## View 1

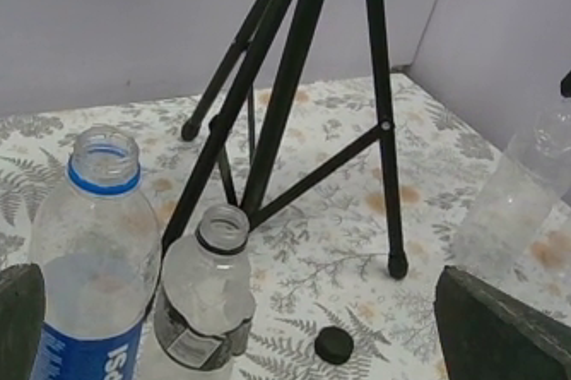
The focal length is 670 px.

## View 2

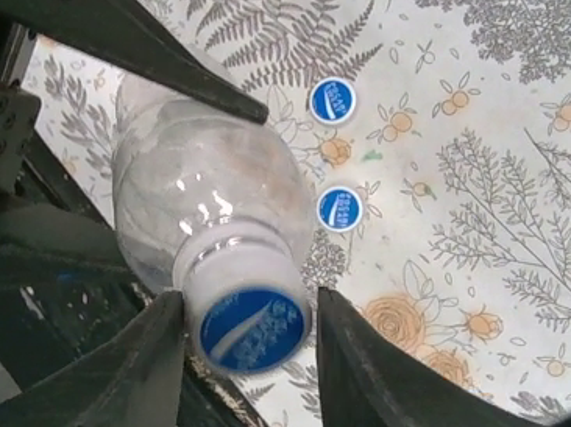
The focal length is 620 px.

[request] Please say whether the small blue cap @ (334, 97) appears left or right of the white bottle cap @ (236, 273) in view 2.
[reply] Right.
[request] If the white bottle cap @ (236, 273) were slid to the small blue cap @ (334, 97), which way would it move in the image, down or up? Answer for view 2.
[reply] Up.
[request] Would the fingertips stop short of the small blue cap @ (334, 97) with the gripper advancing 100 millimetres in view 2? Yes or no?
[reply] Yes.
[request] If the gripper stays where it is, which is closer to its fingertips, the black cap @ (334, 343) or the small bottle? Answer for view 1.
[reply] The small bottle.
